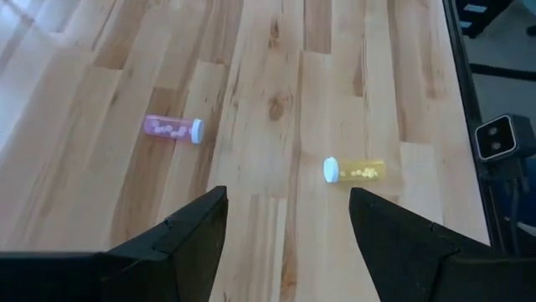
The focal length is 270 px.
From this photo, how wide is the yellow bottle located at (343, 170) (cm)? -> 2.4
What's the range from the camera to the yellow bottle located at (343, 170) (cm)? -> 30.3
